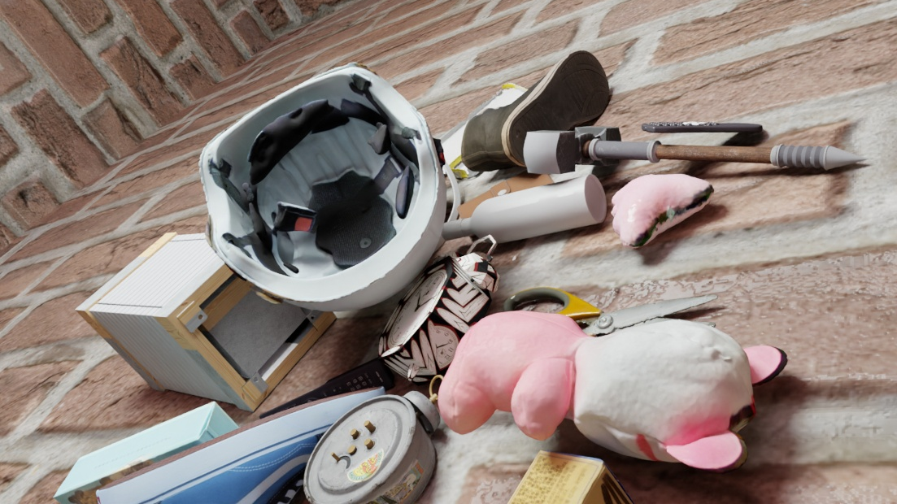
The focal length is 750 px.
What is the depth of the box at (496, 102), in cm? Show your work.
Opposite edges: (512, 82), (457, 179)
True span across the view ≈ 16.4 cm
Span in pixels = √((512 - 457)² + (179 - 82)²) = 112 px
Depth = focal length × true span / span in pixels = 750 × 16.4 / 112 = 109.8 cm
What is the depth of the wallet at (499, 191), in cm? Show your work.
Opposite edges: (458, 213), (549, 175)
True span across the view ≈ 12.1 cm
Span in pixels = √((549 - 458)² + (213 - 175)²) = 99 px
Depth = focal length × true span / span in pixels = 750 × 12.1 / 99 = 91.7 cm
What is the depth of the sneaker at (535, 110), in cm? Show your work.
Opposite edges: (463, 164), (605, 73)
True span across the view ≈ 22.5 cm
Span in pixels = √((605 - 463)² + (164 - 73)²) = 169 px
Depth = focal length × true span / span in pixels = 750 × 22.5 / 169 = 99.9 cm
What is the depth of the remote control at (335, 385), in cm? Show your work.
Opposite edges: (260, 414), (394, 383)
True span across the view ≈ 13.3 cm
Span in pixels = √((394 - 260)² + (414 - 383)²) = 138 px
Depth = focal length × true span / span in pixels = 750 × 13.3 / 138 = 72.3 cm
